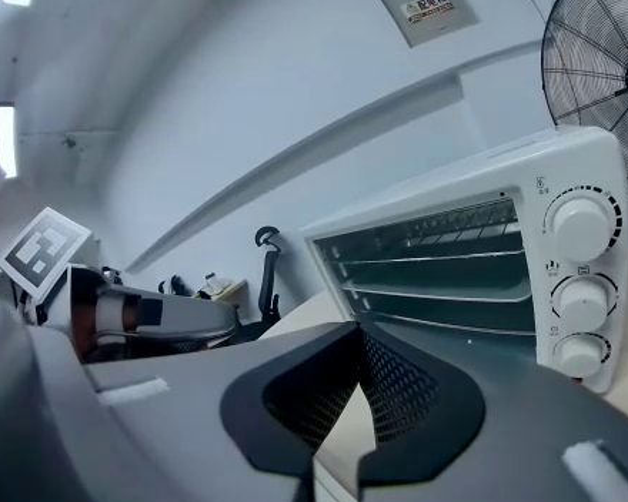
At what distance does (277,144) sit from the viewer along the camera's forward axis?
127.6 centimetres

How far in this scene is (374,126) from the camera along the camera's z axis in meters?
1.10

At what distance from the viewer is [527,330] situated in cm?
18.4

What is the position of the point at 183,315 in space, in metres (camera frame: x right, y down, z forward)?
(-0.095, 0.048, 0.151)

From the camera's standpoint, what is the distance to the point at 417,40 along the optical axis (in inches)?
28.72

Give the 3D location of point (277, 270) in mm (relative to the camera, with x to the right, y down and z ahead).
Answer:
(-294, 156, 1785)

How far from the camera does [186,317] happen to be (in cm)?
15.1

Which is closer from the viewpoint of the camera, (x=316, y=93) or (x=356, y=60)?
(x=356, y=60)

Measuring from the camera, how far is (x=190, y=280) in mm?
2446

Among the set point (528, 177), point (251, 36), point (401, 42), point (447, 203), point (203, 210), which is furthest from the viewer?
point (203, 210)

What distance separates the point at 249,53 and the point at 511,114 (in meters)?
1.72

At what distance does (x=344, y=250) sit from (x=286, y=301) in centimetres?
154.8

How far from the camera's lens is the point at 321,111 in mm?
1084

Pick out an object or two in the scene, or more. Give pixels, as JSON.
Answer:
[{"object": "wall sign", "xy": [421, 2]}]

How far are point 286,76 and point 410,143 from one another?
879 mm

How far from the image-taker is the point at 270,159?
133.9 cm

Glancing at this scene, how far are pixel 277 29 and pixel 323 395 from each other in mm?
1776

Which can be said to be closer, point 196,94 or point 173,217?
point 196,94
